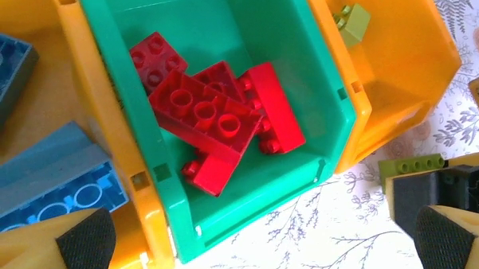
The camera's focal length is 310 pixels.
[request] Using clock directions with 12 straight ahead, is the smaller green brick near (x=390, y=168) nearer 3 o'clock or 9 o'clock for someone in front of the camera facing it?
[reply] 9 o'clock
[request] Compared with panning right, does panning the camera left carry less or more chance of the blue brick near (x=18, y=56) blocking the middle of the view?
[reply] more
[request] In the camera image, which side of the blue brick near (x=18, y=56), right or left, is the one nearer the gripper?
[reply] right
